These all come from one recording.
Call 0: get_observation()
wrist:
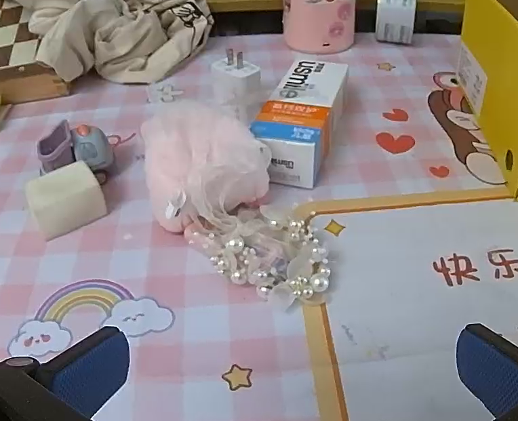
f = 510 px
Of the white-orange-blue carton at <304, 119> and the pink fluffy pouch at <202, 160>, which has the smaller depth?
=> pink fluffy pouch
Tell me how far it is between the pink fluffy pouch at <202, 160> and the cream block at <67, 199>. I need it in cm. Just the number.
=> 11.2
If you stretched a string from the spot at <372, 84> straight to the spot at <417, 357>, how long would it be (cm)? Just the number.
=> 32.9
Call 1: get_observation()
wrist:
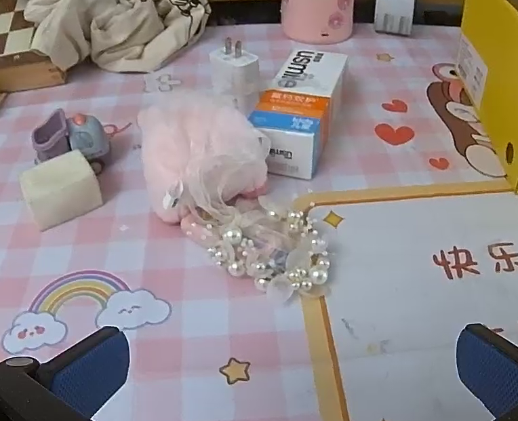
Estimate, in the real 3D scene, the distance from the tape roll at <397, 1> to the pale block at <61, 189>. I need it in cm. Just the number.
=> 42.8
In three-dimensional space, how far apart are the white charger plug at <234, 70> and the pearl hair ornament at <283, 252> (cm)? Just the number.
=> 19.1
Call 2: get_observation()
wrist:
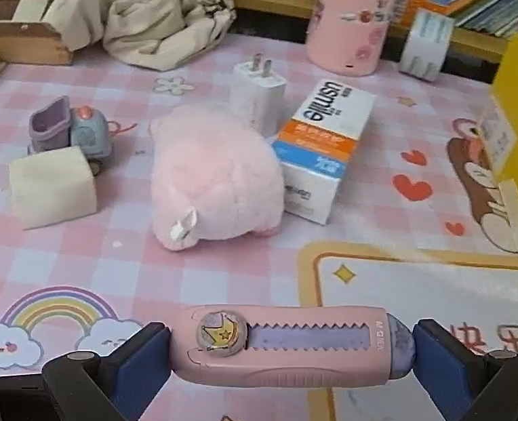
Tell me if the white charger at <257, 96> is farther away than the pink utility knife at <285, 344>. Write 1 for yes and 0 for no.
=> 1
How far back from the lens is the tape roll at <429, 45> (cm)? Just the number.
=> 52.8
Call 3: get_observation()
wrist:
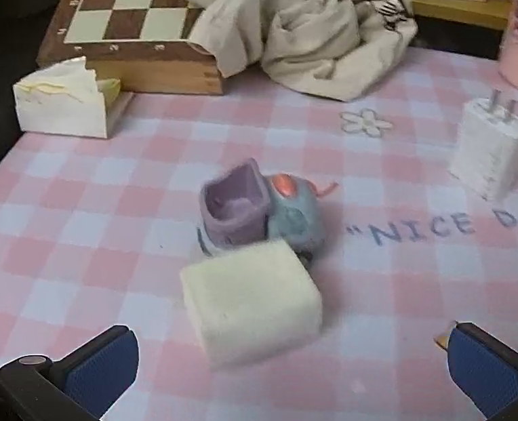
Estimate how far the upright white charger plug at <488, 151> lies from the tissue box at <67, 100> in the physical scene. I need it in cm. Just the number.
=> 28.3
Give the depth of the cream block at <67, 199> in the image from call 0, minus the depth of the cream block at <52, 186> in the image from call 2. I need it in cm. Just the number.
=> 4.6
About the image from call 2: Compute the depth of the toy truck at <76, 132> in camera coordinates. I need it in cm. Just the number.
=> 33.4
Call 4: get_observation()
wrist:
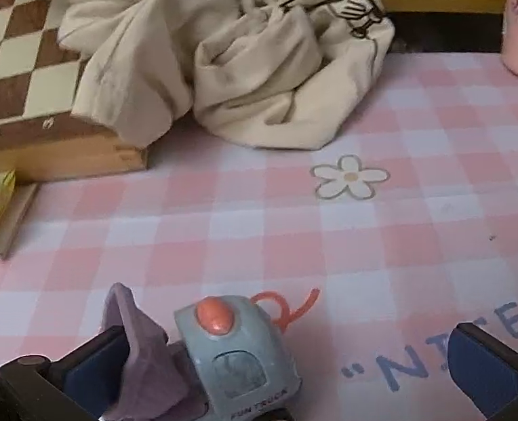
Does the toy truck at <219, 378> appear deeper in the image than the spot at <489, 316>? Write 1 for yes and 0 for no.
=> 0
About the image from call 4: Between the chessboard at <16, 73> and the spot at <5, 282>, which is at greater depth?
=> chessboard at <16, 73>
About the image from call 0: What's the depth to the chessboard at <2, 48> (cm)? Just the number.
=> 49.8
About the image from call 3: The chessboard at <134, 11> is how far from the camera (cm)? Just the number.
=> 36.8
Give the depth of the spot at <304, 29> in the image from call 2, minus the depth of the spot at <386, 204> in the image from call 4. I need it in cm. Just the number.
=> 40.7
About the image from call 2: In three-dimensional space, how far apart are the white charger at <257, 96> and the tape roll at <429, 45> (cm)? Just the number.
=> 25.1
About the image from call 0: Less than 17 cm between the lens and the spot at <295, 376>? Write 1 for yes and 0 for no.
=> 0
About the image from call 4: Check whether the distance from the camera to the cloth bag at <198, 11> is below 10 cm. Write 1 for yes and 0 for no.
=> 0
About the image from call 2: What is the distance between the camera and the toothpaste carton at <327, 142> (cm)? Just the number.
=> 35.8
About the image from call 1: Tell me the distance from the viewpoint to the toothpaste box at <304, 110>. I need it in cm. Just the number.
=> 37.6
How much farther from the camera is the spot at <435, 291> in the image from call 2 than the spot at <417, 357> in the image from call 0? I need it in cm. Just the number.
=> 5.3
